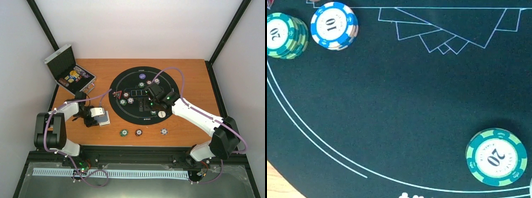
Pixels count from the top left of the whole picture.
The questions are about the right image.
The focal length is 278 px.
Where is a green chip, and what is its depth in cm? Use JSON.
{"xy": [497, 157], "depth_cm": 19.5}
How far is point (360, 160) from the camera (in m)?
0.240
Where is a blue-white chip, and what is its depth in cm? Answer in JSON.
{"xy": [334, 25], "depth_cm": 23.7}
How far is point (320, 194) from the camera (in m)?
0.250
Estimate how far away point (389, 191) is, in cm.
23.3
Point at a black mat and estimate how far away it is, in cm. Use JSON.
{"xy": [424, 91], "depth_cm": 22.8}
